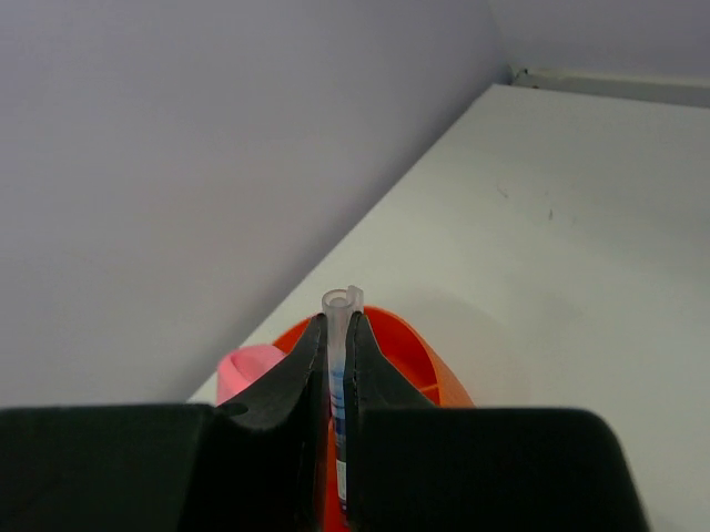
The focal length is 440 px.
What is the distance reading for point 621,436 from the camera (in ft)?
0.787

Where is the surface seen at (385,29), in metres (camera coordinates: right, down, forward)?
(0.029, -0.239, 0.434)

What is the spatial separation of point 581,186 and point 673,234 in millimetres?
83

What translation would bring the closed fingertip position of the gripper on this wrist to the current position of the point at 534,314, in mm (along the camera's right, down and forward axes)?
(131, 13, 162)

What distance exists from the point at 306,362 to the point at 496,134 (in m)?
0.415

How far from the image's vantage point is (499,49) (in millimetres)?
515

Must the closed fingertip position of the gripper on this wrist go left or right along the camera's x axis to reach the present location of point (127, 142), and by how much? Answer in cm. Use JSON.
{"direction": "left", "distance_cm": 18.2}

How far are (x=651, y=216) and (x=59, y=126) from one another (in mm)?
441

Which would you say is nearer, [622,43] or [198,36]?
[198,36]

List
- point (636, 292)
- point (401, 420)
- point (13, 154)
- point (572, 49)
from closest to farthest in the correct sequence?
point (401, 420) < point (636, 292) < point (13, 154) < point (572, 49)

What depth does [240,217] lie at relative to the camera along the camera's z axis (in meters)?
0.431

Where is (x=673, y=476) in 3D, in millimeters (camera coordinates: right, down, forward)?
(160, 105, 218)

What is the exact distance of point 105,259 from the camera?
381mm

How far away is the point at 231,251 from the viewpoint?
0.440 meters

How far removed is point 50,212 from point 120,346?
0.462 ft

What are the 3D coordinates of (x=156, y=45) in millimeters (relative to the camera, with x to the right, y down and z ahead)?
(-157, -175, 340)

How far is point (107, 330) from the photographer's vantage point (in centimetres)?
40.6

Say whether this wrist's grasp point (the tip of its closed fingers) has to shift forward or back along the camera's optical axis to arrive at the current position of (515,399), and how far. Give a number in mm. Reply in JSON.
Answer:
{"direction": "forward", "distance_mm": 134}

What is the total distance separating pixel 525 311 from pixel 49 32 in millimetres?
391

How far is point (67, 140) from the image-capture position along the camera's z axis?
0.333 metres

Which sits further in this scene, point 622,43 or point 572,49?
point 572,49

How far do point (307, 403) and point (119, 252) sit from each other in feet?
1.210

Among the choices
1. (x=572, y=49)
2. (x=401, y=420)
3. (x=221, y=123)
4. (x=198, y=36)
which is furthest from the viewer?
(x=572, y=49)

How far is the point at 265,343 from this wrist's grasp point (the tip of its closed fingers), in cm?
31.5

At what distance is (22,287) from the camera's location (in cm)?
35.6

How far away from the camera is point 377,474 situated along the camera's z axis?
3.0 cm
